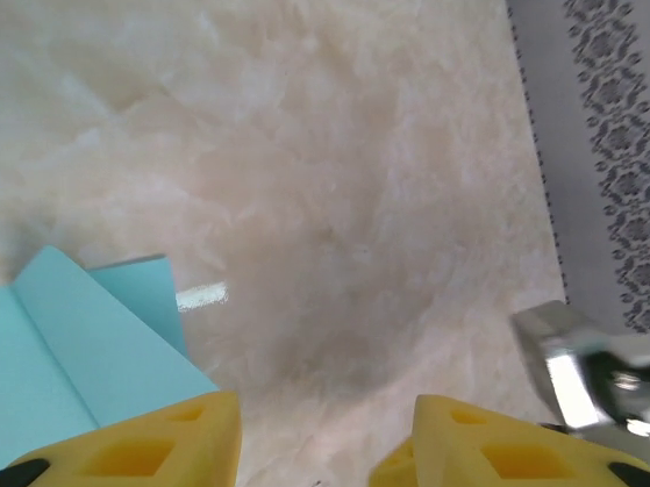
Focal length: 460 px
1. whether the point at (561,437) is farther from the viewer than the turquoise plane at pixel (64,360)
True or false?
false
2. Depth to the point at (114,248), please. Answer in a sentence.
It's roughly 20.5 cm from the lens.
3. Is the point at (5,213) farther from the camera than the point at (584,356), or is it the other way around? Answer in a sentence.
The farther one is the point at (5,213).
